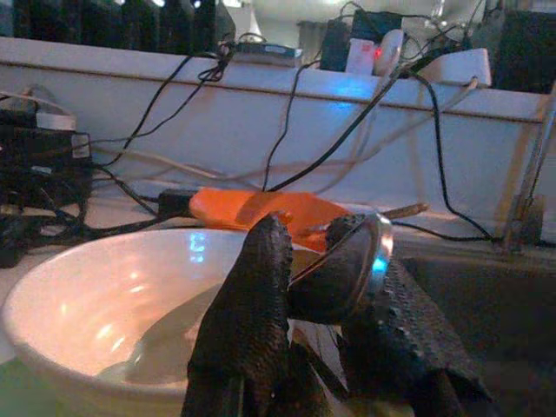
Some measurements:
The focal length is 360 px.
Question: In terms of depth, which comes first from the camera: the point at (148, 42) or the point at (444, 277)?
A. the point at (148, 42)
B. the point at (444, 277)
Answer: B. the point at (444, 277)

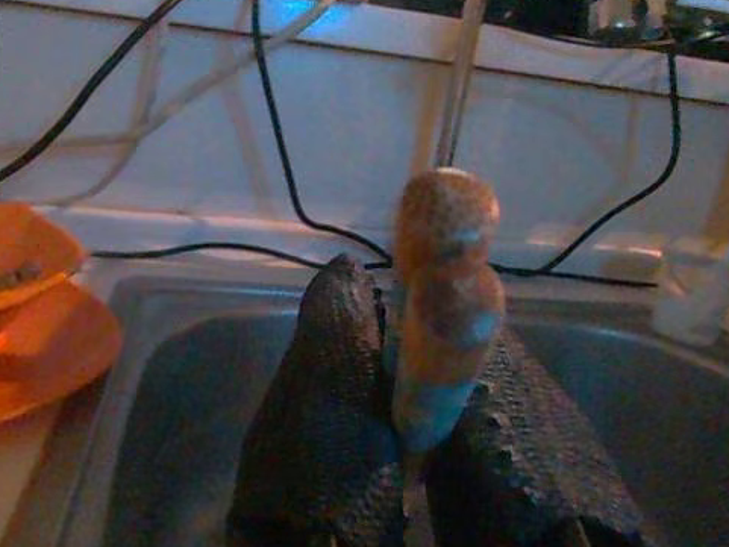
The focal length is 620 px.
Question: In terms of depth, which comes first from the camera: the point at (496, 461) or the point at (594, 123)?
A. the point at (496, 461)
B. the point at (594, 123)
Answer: A. the point at (496, 461)

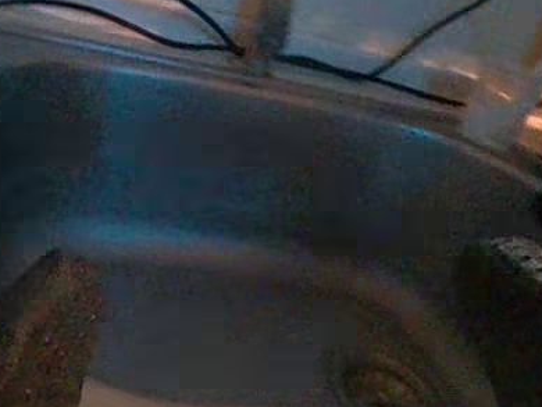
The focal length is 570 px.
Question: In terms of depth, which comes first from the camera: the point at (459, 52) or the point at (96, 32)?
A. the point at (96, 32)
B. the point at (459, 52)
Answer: A. the point at (96, 32)

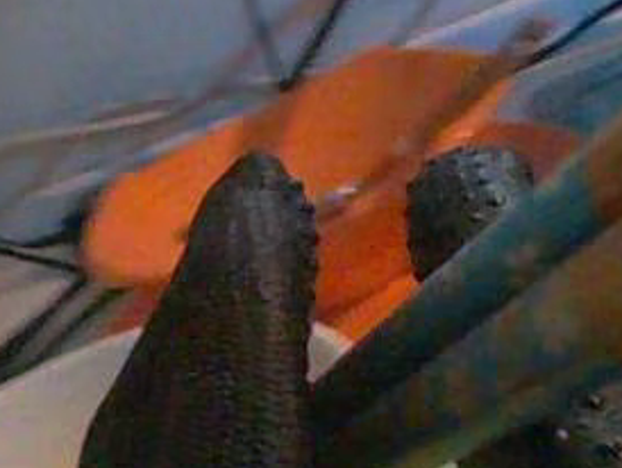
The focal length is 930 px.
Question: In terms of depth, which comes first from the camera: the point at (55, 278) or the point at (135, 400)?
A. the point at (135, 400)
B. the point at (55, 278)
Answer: A. the point at (135, 400)

